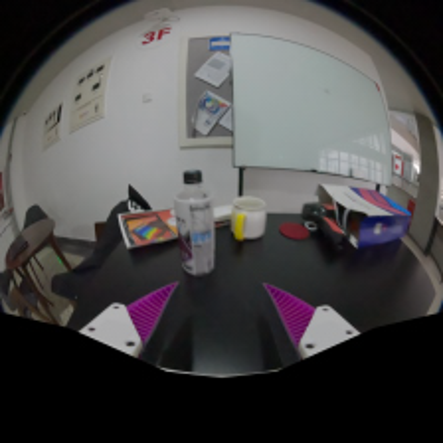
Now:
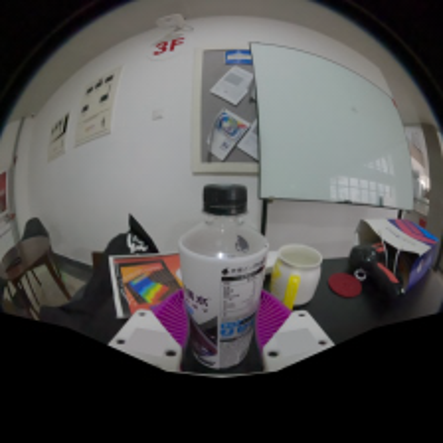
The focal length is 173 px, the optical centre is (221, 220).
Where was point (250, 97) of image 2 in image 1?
[230, 80]
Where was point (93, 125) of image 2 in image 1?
[87, 111]
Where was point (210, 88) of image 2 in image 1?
[194, 72]
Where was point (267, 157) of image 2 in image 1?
[240, 132]
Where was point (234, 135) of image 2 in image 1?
[216, 113]
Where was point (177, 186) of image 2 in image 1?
[166, 160]
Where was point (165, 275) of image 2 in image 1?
[159, 223]
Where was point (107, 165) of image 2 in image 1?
[102, 145]
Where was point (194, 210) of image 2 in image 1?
[182, 180]
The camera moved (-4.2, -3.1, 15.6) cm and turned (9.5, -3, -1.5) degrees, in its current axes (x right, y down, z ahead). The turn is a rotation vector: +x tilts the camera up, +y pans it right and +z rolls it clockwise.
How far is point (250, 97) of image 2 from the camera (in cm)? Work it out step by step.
Same point in image 1: (230, 80)
Lens distortion: too large to triangulate
Depth by eye ≈ 89.8 cm
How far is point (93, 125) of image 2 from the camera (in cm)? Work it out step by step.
Same point in image 1: (87, 111)
Lens distortion: too large to triangulate
Depth by eye ≈ 102.1 cm
